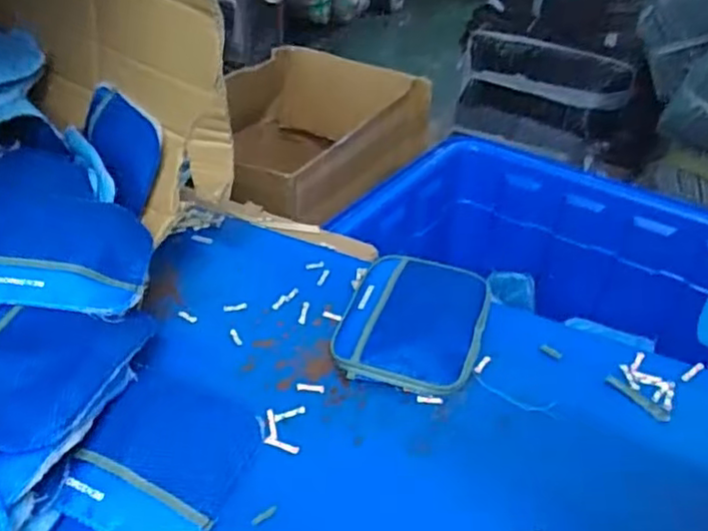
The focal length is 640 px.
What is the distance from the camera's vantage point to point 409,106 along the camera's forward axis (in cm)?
144.7

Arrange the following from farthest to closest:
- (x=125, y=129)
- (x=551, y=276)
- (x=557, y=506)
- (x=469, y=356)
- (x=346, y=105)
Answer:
(x=346, y=105) > (x=551, y=276) > (x=125, y=129) > (x=469, y=356) > (x=557, y=506)

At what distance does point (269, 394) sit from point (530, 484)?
0.766 feet

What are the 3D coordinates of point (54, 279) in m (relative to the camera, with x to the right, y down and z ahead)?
(-0.268, 0.012, 0.558)

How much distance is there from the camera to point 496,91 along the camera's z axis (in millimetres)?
2301

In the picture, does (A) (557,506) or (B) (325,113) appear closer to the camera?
(A) (557,506)

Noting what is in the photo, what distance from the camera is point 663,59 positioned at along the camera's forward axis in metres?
2.06

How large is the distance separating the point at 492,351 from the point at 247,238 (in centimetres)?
34.2

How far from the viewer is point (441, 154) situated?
1363 mm

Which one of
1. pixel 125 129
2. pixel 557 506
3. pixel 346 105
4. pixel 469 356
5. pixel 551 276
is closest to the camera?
pixel 557 506

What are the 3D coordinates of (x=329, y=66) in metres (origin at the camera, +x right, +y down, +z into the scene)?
(-0.063, -0.518, 1.657)

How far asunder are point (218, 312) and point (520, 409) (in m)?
0.32

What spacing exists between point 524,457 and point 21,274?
460mm

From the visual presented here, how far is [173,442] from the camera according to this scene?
51.5cm

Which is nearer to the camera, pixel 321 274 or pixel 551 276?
pixel 321 274

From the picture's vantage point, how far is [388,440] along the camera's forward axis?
21.45 inches

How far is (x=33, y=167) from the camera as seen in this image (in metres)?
0.70

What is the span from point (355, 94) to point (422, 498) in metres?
1.34

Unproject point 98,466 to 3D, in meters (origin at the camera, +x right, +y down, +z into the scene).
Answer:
(-0.195, 0.154, 0.479)

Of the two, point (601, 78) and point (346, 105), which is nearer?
point (346, 105)

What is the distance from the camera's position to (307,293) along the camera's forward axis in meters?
0.70

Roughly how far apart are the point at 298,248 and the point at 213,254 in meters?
0.10

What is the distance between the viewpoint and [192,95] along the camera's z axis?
0.63 m
